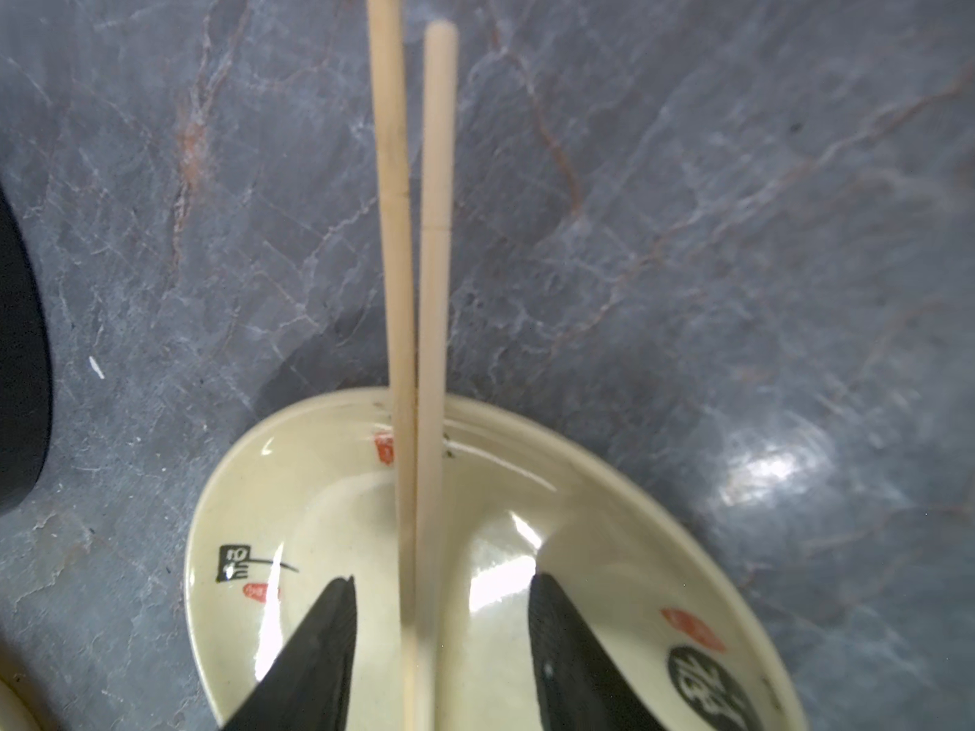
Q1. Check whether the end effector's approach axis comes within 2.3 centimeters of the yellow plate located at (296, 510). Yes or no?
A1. No.

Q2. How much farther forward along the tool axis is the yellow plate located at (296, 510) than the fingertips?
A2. 1.8 centimeters.

